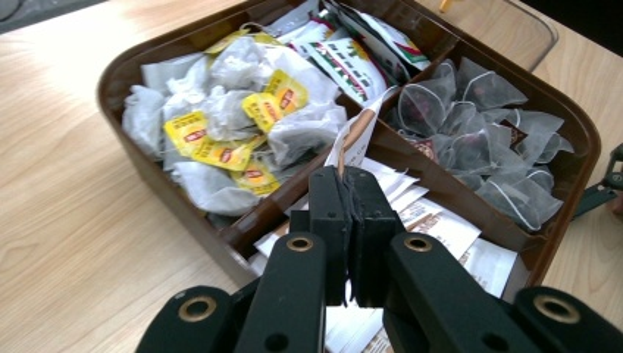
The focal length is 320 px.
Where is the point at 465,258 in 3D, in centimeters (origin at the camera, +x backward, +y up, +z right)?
(-19.2, -4.9, 9.2)

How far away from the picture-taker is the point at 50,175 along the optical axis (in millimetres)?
209

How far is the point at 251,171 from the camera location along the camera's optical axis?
0.649 ft

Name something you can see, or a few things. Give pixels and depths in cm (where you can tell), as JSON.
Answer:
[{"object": "white-and-brown sachet", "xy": [356, 136]}, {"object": "brown tray", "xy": [118, 69], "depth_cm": 18.8}]

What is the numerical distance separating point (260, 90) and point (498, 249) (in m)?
0.187

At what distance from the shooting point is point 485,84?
249 millimetres

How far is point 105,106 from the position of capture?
0.171 metres

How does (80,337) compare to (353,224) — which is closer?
(353,224)

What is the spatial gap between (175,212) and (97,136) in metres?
0.093

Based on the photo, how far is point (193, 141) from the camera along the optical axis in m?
0.197

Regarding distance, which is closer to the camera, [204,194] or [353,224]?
[353,224]

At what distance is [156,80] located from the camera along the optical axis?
21.0 centimetres

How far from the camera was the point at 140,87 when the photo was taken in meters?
0.201

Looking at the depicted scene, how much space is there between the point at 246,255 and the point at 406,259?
13.2cm

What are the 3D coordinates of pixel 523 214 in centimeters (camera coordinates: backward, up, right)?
(-19.0, -2.2, 12.8)

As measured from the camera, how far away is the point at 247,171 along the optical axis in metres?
0.196

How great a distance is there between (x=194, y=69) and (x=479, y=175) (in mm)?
209

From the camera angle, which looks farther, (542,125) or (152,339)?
(542,125)
